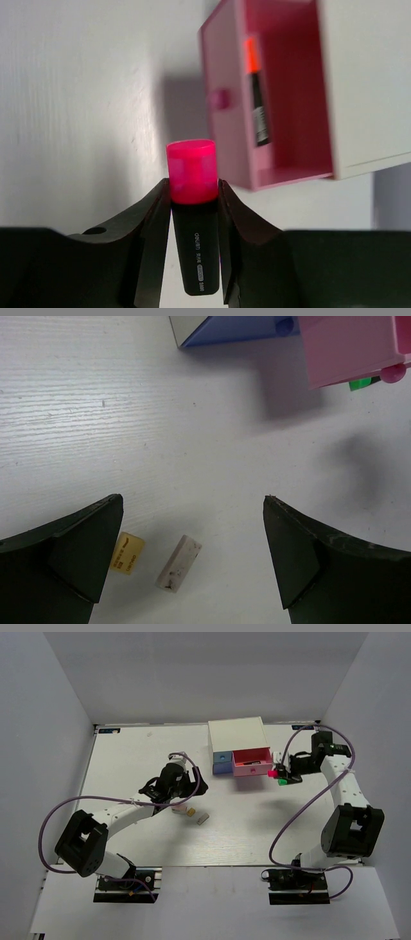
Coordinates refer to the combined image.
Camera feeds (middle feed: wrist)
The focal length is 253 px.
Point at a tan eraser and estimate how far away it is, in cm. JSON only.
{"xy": [126, 552], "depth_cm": 22.3}
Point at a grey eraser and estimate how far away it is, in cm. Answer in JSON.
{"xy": [179, 563], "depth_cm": 24.9}
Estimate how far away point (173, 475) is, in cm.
25.6
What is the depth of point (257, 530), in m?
0.31
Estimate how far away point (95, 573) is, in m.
0.11
